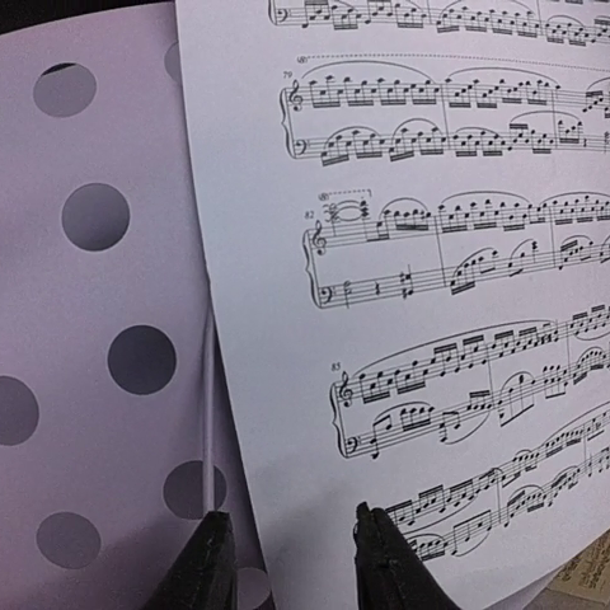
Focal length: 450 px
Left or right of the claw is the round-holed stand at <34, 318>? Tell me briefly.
Going by the photo, left.
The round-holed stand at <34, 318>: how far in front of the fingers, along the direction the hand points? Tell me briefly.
Close to 3.6 cm.
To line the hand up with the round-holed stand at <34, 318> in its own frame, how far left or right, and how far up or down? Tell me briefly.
Shift 7.2 cm to the left and 3.5 cm up.
